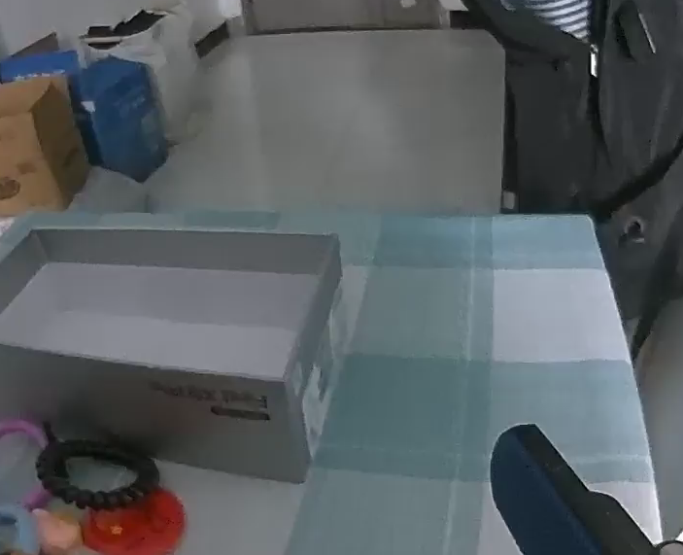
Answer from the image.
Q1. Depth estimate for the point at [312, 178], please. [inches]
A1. 52.9 inches.

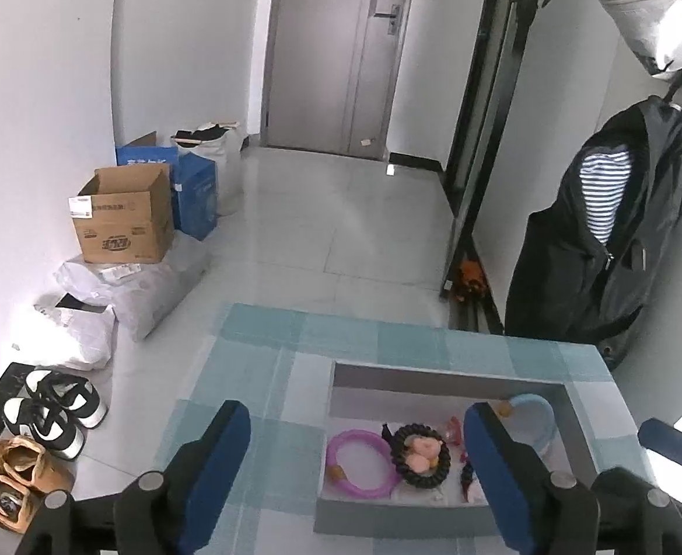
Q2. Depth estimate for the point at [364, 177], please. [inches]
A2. 80.0 inches.

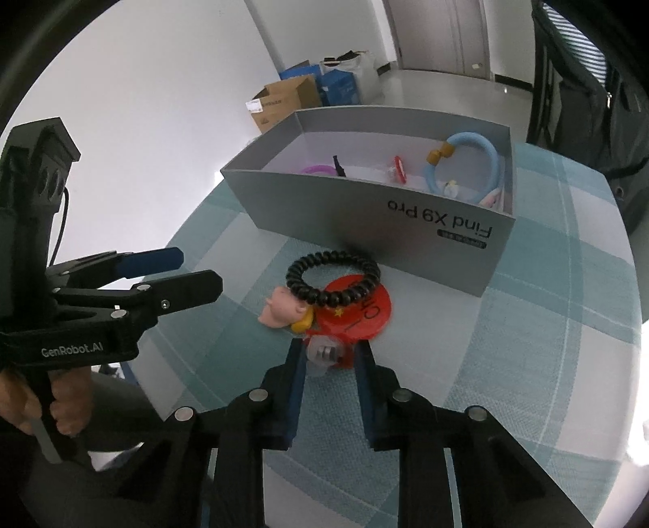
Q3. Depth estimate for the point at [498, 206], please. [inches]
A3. 4.9 inches.

